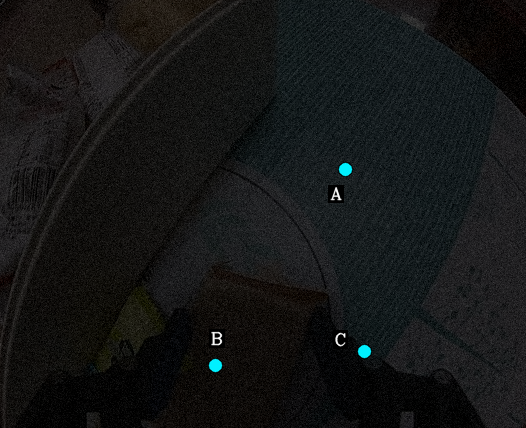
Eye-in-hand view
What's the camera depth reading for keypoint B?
11 centimeters
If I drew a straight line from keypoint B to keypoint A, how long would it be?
13 centimeters
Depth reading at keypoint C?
13 centimeters
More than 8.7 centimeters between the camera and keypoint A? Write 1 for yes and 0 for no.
1
